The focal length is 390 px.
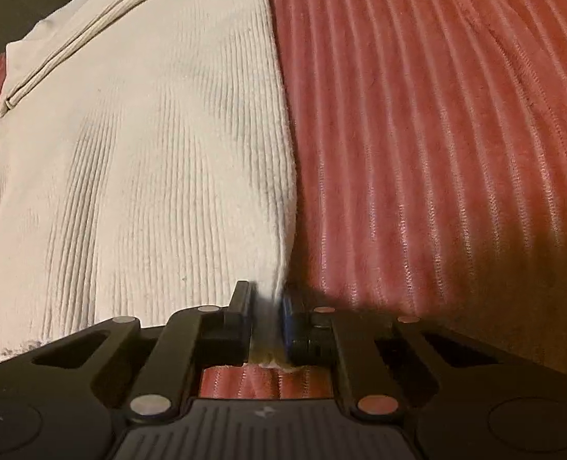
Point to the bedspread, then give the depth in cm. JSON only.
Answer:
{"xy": [492, 109], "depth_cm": 12.7}

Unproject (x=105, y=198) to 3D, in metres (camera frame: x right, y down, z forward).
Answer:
(-0.109, -0.018, 0.219)

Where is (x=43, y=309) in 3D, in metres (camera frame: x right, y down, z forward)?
(-0.143, 0.051, 0.197)

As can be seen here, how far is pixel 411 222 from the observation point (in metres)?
0.14

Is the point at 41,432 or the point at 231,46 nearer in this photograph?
the point at 41,432

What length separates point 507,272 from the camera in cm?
11.2

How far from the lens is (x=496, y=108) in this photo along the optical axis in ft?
0.41

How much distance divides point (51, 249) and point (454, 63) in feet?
0.84

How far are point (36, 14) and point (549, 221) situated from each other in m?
1.64

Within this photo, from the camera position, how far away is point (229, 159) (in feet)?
0.58

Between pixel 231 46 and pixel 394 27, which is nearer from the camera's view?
pixel 394 27

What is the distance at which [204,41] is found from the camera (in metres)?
0.23

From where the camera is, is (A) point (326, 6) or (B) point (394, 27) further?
(A) point (326, 6)

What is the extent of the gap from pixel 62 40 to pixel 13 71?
125mm

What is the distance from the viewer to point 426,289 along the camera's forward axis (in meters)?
0.13

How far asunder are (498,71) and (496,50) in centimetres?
1.1

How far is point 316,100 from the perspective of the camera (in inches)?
6.90

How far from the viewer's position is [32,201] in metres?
0.26
